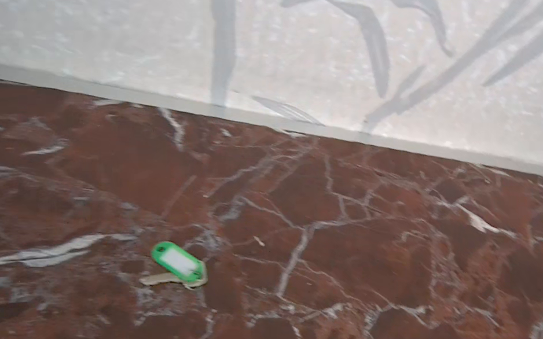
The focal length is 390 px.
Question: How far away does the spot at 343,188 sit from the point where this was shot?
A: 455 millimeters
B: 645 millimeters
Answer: A

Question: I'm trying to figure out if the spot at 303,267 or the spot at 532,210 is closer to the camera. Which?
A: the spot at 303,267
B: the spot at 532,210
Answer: A

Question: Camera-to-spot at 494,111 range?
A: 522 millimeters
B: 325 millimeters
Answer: A

